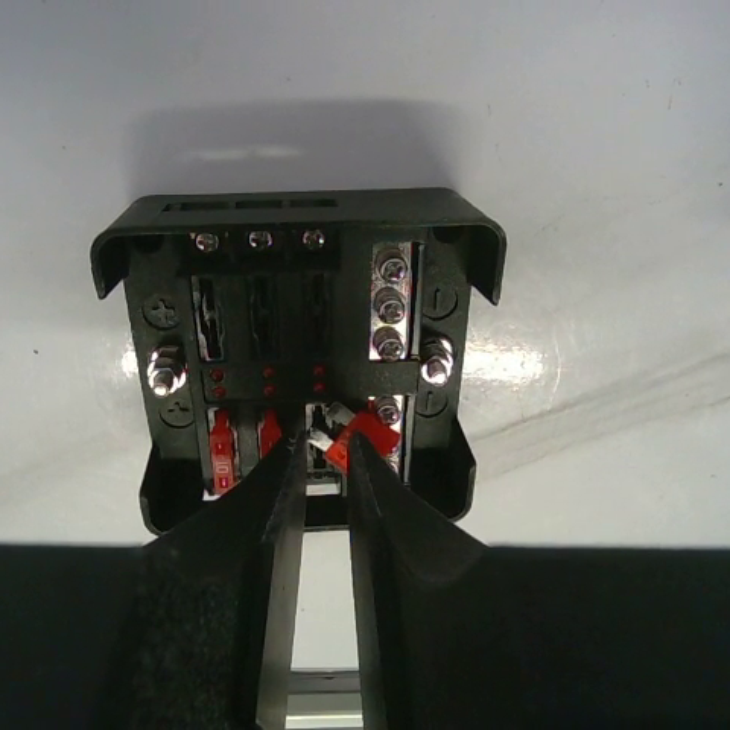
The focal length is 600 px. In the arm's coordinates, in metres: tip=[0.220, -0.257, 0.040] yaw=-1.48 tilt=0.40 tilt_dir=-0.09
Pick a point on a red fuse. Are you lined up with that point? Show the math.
Red fuse: pixel (222, 437)
Spot straight below the gripper: (299, 416)
Gap right in the image ≈ -0.021 m
Gap up in the image ≈ -0.005 m
Image right, in the arm's axes = (cos(yaw), sin(yaw)) = (cos(-1.48), sin(-1.48)) = (0.091, -0.996)
Image up, in the arm's axes = (-sin(yaw), cos(yaw)) = (0.996, 0.091)
Move = gap right × image right + gap up × image up = -0.021 × (0.091, -0.996) + (-0.005) × (0.996, 0.091) = (-0.007, 0.020) m
Goal = tip + move = (0.220, -0.257) + (-0.007, 0.020) = (0.213, -0.237) m
Length of the move = √((-0.007)² + 0.020²) = 0.021 m
Lined up (within 0.02 m)? 0.021 ≥ 0.02, so no
